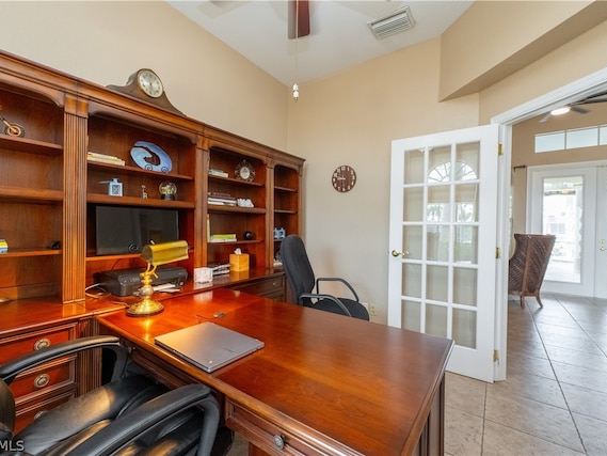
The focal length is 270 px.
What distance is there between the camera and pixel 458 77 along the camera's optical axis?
2.52m

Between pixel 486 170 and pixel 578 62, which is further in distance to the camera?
pixel 486 170

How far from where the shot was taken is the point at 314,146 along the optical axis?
3.54 m

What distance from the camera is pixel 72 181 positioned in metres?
1.48

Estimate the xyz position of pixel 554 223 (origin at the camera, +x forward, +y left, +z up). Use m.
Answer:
(5.24, -4.54, 0.08)

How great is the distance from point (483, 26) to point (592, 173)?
14.3 ft

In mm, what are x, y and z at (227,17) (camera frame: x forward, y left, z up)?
(2449, 695, 1904)

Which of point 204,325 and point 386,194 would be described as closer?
point 204,325

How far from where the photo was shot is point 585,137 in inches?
193

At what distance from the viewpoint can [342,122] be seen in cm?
334

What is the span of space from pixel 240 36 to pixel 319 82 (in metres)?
1.13

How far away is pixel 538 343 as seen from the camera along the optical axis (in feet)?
10.1

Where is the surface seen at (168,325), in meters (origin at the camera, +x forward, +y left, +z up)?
(1.28, 0.65, -0.46)

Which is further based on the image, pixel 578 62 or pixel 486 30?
pixel 486 30

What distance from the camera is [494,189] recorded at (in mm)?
2321

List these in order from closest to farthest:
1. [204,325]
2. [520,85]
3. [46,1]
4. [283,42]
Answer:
[204,325] < [46,1] < [520,85] < [283,42]

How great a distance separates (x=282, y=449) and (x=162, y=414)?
35 centimetres

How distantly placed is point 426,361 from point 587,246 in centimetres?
587

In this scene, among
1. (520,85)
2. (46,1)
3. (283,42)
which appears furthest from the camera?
(283,42)

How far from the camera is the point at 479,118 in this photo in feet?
8.58

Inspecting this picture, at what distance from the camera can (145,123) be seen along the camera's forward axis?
1.82m

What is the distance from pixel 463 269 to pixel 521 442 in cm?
123

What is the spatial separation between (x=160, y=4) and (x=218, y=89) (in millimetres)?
768
